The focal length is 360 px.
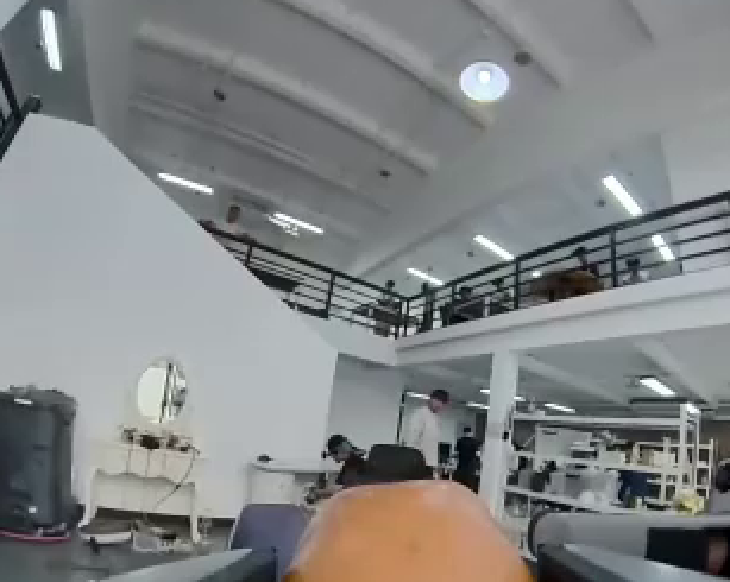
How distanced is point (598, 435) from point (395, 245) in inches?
203.16

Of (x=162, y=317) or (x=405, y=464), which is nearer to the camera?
(x=405, y=464)

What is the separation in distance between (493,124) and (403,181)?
2.016 meters

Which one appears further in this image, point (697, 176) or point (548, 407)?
point (548, 407)

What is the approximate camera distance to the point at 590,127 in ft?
13.194

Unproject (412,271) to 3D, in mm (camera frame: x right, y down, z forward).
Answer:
(1098, -462, 8442)

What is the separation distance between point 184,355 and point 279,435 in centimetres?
116.3

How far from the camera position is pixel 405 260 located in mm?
8054

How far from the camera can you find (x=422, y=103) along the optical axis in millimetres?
5375

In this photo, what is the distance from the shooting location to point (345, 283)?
6.110 meters

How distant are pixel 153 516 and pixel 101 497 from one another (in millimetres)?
490

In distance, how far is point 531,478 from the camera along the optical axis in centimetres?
313.3

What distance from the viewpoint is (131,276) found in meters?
2.954

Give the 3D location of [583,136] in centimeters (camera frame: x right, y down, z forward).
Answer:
(267.1, -208.5, 409.0)

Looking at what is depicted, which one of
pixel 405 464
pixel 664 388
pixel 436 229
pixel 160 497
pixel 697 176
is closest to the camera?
pixel 405 464

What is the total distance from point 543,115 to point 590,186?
4.584 ft

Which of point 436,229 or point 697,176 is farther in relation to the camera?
point 436,229

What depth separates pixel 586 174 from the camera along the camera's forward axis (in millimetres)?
4945

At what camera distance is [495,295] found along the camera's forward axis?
16.111 ft

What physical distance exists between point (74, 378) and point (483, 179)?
5680 millimetres

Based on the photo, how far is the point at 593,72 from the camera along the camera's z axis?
4018 millimetres

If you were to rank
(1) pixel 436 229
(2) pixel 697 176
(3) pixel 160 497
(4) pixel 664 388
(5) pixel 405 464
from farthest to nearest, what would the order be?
(1) pixel 436 229 > (4) pixel 664 388 > (2) pixel 697 176 > (3) pixel 160 497 > (5) pixel 405 464

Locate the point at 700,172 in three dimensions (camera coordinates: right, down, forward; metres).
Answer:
(3.230, -1.393, 2.762)
